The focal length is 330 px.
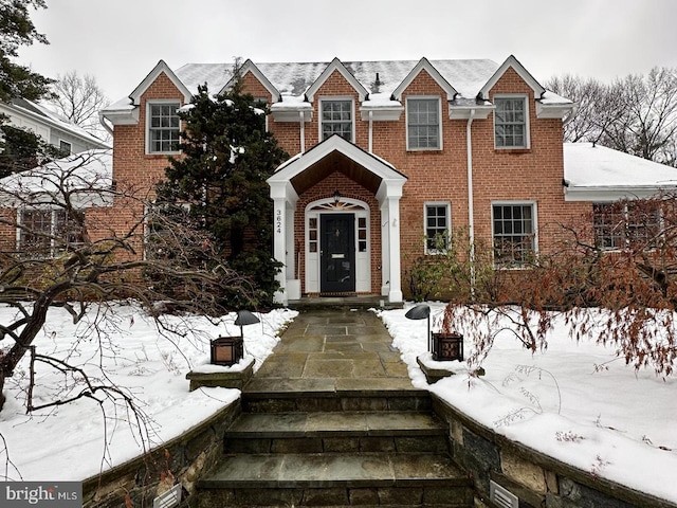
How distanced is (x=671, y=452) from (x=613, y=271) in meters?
1.16

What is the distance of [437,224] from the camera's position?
9.71 m

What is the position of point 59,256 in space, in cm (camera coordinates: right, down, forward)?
(-230, 2, 273)

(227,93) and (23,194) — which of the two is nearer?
(23,194)

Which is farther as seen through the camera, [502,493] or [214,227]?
[214,227]

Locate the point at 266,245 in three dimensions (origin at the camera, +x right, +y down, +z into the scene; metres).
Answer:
(-1.83, -0.23, 8.34)

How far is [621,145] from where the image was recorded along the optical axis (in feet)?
63.2

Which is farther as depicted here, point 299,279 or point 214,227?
point 299,279

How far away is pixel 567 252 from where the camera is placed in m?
3.00

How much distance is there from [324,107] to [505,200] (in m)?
6.01

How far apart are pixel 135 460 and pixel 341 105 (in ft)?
32.2

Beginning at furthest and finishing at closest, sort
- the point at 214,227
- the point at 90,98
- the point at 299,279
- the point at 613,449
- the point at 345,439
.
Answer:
the point at 90,98 → the point at 299,279 → the point at 214,227 → the point at 345,439 → the point at 613,449

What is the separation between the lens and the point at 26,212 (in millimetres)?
2754

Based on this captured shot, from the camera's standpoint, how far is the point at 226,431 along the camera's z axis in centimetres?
297

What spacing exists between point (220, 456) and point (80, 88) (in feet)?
89.5

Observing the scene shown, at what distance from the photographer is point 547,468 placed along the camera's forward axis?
2119 millimetres

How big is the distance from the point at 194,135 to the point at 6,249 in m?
5.56

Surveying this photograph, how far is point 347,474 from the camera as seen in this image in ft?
8.75

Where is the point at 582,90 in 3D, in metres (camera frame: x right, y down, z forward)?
(15.18, -10.17, 20.58)

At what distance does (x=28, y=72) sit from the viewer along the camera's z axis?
421 inches

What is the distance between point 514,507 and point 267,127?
9.74 metres

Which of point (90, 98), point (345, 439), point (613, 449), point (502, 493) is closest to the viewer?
point (613, 449)

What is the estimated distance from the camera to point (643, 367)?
3.38m
